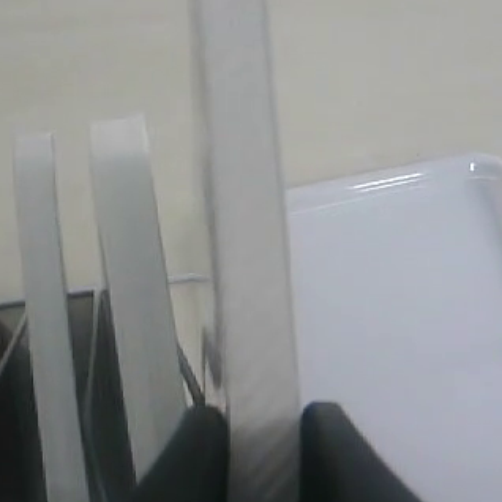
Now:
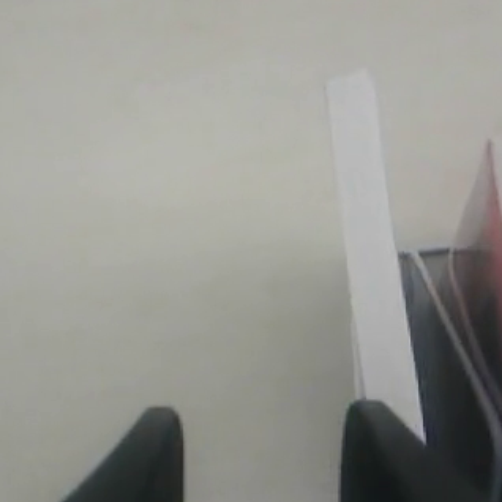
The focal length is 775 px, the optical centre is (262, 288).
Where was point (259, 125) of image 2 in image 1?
out of view
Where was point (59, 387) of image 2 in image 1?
out of view
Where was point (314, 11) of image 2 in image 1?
out of view
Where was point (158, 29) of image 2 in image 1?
out of view
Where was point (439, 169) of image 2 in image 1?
[5, 231]
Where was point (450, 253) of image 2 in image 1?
[6, 306]
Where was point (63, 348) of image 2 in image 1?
out of view
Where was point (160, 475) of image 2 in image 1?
on the gripper
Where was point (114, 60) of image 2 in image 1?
out of view
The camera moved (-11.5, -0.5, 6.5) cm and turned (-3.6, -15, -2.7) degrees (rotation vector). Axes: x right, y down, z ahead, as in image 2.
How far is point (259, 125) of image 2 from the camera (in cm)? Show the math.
Match in image 1: out of view, so can't triangulate
Depth by eye ≈ 41.6 cm
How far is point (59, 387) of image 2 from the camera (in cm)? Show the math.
Match in image 1: out of view, so can't triangulate
Depth by eye ≈ 39.7 cm
